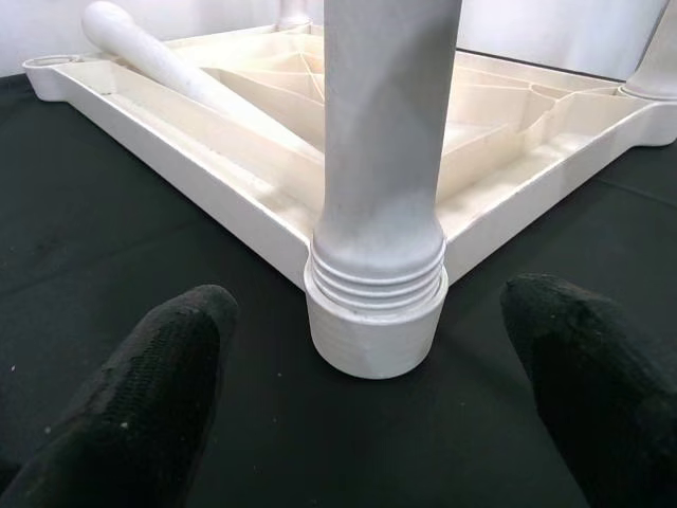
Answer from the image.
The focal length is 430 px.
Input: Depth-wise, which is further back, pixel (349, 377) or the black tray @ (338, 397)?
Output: black tray not visible
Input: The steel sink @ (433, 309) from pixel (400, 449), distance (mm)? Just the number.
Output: steel sink not found
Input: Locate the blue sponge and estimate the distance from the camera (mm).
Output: not in the image
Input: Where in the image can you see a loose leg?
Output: (160, 54)
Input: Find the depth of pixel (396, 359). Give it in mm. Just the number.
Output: 153
